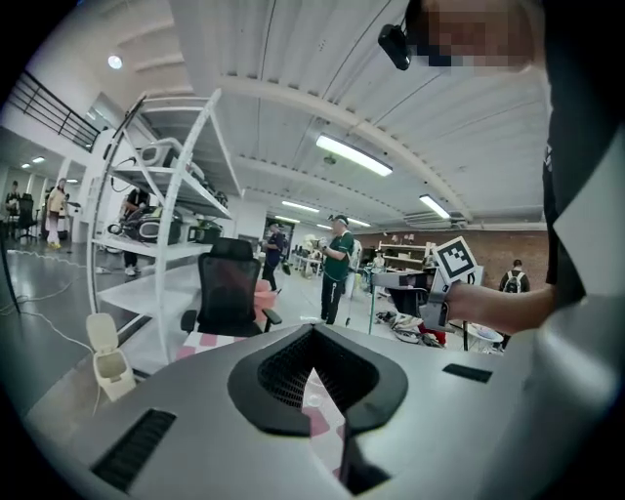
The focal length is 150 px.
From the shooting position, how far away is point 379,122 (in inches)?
56.22

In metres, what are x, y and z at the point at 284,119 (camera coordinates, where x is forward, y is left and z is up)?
(1.716, 0.385, 1.920)

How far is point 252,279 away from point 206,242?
0.73 meters

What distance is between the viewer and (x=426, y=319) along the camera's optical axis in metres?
0.21

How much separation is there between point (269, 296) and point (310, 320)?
44.26 inches

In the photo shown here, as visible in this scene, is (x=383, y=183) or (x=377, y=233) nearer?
(x=383, y=183)

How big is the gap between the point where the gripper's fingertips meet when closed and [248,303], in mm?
1282

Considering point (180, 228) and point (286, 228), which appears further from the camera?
point (286, 228)

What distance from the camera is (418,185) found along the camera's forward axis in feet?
8.23

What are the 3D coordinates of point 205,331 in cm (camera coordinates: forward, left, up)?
(87.9, 78.5, -60.4)

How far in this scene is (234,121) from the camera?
1.74m

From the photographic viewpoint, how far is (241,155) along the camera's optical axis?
282.4cm

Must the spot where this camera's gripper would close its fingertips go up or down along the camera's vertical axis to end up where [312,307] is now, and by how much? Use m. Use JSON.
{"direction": "down", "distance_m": 1.147}

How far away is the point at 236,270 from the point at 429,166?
3.14 meters

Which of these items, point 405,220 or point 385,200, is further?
point 405,220

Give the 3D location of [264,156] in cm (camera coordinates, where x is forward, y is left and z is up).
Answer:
(280.7, 101.8, 204.7)

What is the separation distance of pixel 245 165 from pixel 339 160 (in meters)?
2.07

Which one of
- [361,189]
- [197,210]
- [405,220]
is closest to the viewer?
[197,210]

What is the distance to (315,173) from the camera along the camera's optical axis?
3.20 metres

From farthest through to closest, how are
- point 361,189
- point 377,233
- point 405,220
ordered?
point 377,233 → point 405,220 → point 361,189

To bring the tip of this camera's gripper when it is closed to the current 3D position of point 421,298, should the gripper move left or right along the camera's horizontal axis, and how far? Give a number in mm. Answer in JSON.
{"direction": "right", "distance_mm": 198}

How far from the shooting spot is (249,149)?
8.442 feet

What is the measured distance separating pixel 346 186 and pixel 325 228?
7.036 feet

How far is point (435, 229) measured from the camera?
3.79m

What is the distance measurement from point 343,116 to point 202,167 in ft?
5.69

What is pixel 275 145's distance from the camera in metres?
2.36

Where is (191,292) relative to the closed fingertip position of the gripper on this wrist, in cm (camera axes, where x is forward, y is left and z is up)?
(89.0, 99.2, -29.2)
